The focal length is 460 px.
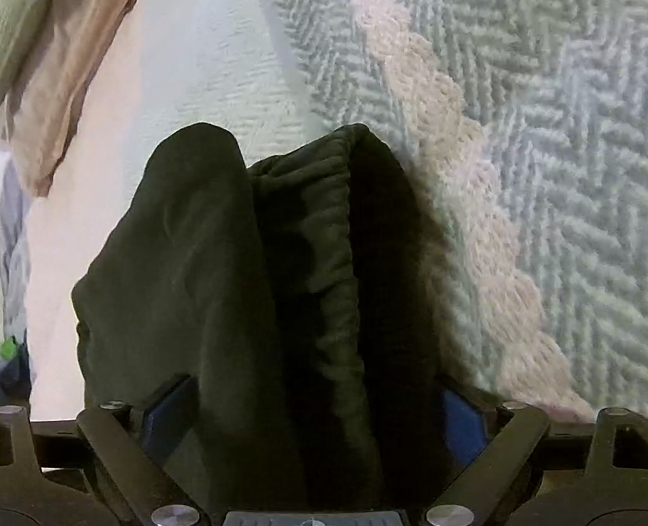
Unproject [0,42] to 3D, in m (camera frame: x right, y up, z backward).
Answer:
(-0.618, 0.428, -0.676)

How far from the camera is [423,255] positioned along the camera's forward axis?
16.7 centimetres

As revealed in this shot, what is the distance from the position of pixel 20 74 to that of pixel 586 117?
102.6 centimetres

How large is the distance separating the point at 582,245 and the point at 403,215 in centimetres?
6.4

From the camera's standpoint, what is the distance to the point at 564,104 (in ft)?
0.466

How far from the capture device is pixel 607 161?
5.09 inches

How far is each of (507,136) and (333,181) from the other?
2.70 inches

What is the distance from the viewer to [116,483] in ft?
0.206

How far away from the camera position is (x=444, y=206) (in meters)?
0.176

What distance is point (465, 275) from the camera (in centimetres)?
16.7

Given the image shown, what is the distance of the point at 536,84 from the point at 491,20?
3.9cm

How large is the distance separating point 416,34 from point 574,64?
8.3cm

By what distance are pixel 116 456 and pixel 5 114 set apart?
1098 millimetres

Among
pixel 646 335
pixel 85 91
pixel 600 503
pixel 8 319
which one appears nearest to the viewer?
pixel 600 503

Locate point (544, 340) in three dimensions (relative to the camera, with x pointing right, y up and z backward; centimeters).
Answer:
(7.2, -2.5, -14.0)

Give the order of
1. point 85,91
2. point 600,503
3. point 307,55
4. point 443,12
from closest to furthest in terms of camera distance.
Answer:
1. point 600,503
2. point 443,12
3. point 307,55
4. point 85,91

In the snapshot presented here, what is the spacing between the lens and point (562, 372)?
0.436ft

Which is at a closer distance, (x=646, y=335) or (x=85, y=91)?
(x=646, y=335)

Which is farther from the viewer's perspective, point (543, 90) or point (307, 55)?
point (307, 55)

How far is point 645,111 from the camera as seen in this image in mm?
119

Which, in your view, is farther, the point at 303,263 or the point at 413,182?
the point at 413,182

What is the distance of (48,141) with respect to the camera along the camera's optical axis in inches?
34.08

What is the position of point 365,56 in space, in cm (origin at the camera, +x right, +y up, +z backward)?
(2.2, 10.4, -22.3)
